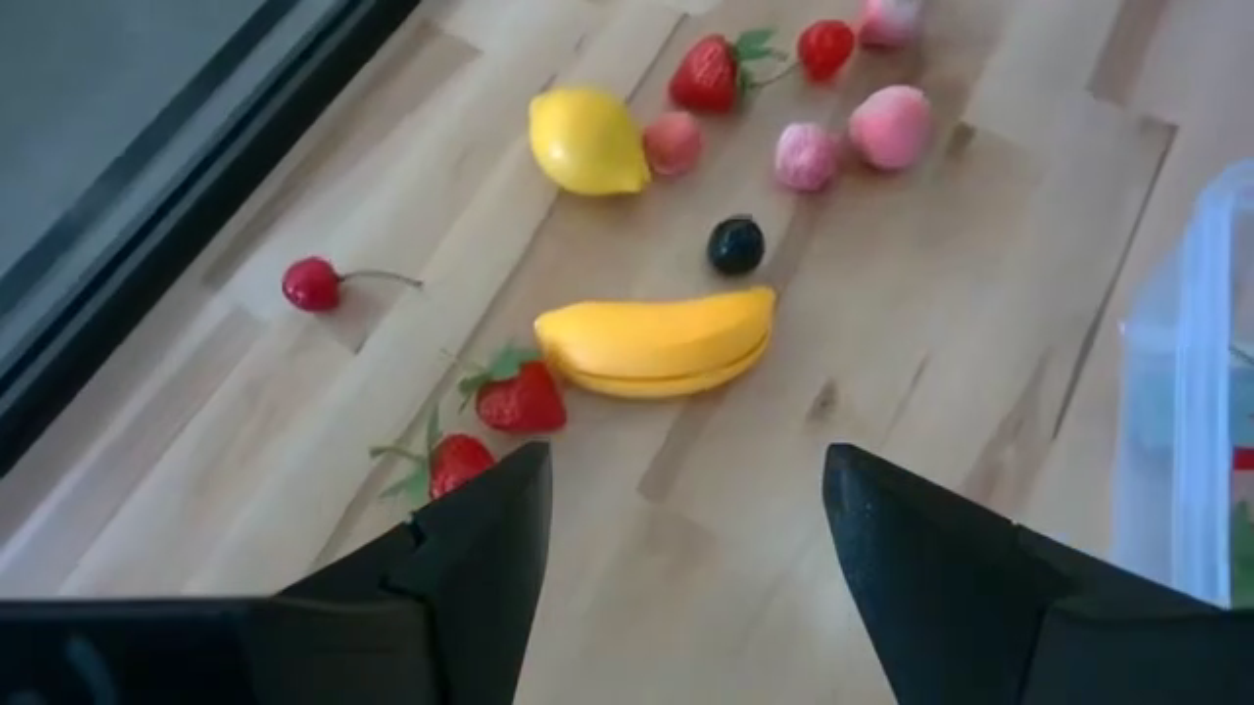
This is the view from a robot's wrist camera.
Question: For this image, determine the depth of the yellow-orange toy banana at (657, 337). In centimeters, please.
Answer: 23 centimeters.

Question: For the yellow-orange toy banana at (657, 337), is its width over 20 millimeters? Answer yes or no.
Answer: Yes.

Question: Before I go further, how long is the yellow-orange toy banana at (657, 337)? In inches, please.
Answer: 4 inches.

